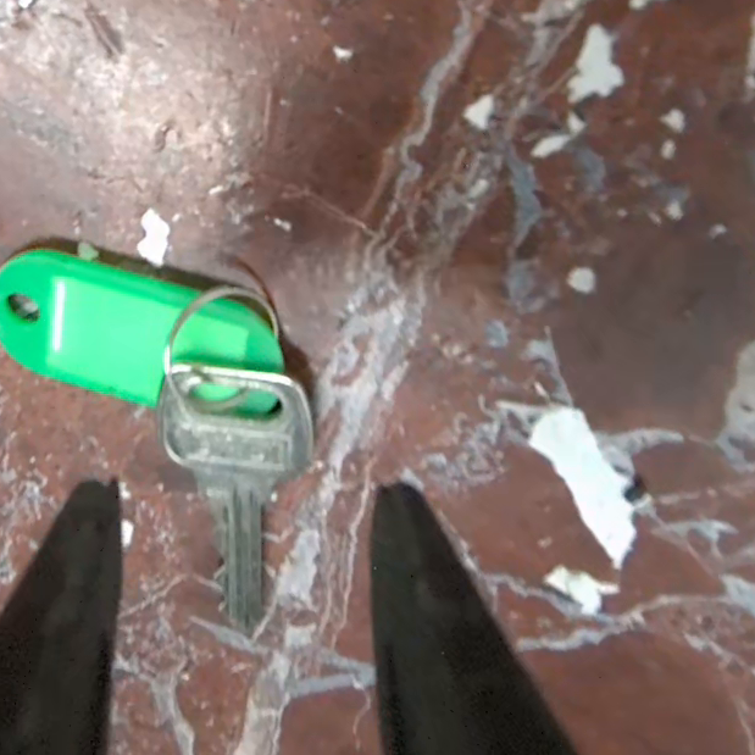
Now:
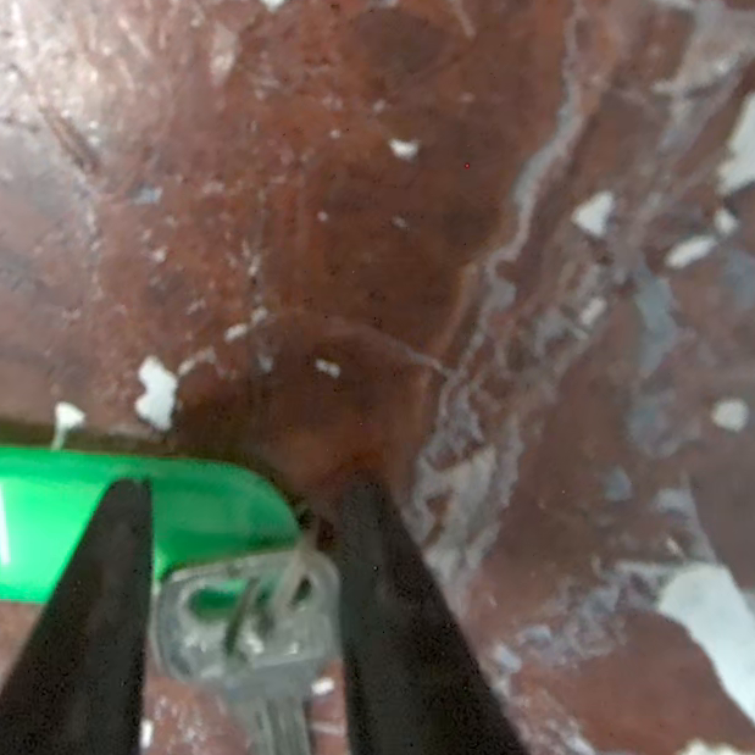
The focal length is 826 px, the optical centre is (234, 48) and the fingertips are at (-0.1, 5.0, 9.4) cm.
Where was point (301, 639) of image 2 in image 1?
[269, 446]
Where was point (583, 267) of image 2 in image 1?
[471, 154]
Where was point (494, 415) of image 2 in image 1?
[405, 270]
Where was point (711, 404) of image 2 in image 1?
[567, 270]
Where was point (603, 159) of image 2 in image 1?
[485, 69]
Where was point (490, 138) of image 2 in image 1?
[405, 49]
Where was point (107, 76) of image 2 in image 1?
out of view
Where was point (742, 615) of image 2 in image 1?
[594, 453]
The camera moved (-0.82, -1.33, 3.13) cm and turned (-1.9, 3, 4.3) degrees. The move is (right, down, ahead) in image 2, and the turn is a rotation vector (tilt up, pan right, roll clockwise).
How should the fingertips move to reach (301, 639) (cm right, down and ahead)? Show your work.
In image 1: (269, 446)
Lens distortion: small
With the camera's turn undone = (269, 446) rotated by (1.9, -3, -4.3) degrees = (254, 410)
Shift in y = 410 − 639 = -229 px
Pixels from centre = 410 − 48 = 362 px
Depth = (focal length × move down − pixels from centre × move ahead) / shift = (826 × (-1.33) − 362 × 3.13) / (-229) = (-1098.58 − 1133.06) / (-229) = -2231.64 / (-229) = 9.7 cm
Right of the camera ≈ 0.8 cm
Down from the camera ≈ 6.5 cm
From the fingertips = (right, down, depth) − fingertips = (0.8, 6.5, 9.7) − (-0.1, 5.0, 9.4) = (0.9, 1.5, 0.3) cm
Between the fingers? maybe
